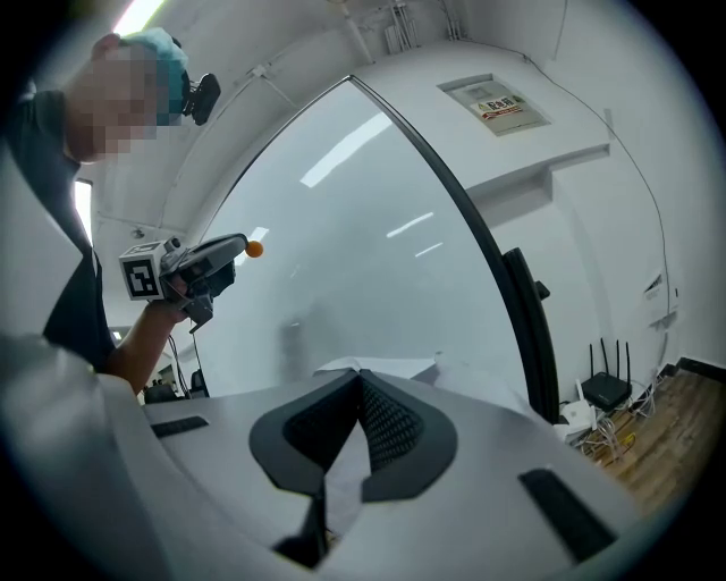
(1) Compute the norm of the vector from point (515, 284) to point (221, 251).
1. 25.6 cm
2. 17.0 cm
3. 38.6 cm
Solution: 3
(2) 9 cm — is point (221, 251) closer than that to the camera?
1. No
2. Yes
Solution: 1
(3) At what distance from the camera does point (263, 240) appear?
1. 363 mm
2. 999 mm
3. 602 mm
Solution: 1
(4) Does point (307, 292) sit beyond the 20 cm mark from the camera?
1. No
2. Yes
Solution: 2
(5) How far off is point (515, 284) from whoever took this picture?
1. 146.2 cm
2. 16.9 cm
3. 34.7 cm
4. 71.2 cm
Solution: 2
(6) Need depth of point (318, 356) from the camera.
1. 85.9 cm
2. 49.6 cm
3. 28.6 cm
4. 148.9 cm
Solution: 3
